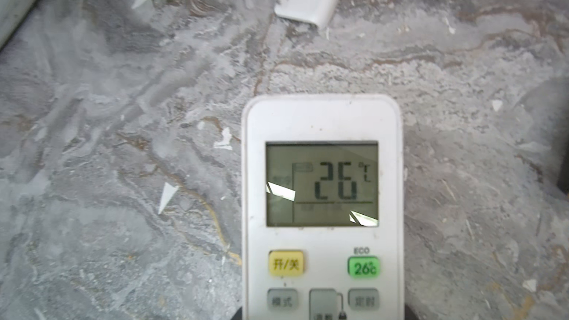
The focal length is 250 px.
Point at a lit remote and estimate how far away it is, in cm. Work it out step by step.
Position in the image: (321, 238)
Opposite edges: (242, 249), (404, 249)
Apparent size = 404 - 242 = 162 px
Real size ≈ 5.4 cm
Distance from the camera = focal length · real size / apparent size = 250 · 5.4 / 162 = 8.3 cm
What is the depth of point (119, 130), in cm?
16.4
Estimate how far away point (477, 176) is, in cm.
12.8
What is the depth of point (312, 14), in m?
0.146
